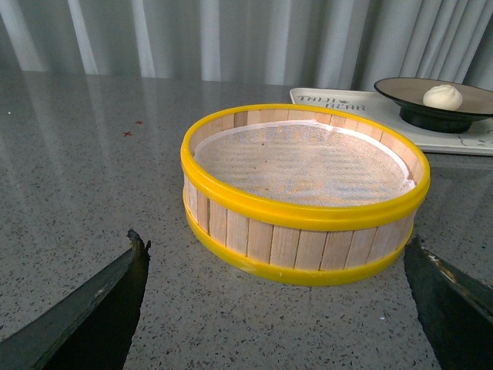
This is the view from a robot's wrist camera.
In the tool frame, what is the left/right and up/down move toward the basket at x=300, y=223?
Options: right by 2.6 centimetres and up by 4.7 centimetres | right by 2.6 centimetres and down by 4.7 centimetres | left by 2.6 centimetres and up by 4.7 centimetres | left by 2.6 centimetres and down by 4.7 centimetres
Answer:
right by 2.6 centimetres and down by 4.7 centimetres
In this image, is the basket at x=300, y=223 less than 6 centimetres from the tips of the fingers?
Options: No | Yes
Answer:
No
